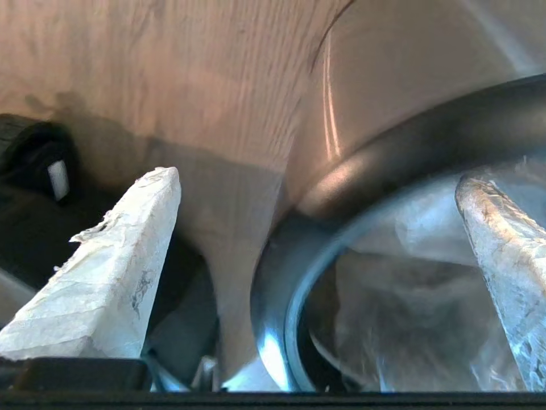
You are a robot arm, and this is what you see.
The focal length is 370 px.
How far is the spot at pixel column 268, row 190 from where the picture was taken?
[a] 504 mm
[b] 241 mm
Answer:
[a]
distance from camera to the spot at pixel column 23, row 121?
[a] 236 mm
[b] 444 mm
Answer:
[b]
From the camera, how far is the spot at pixel column 149, row 54?
[a] 962 mm
[b] 437 mm
[c] 199 mm
[d] 90 mm
Answer:
[b]
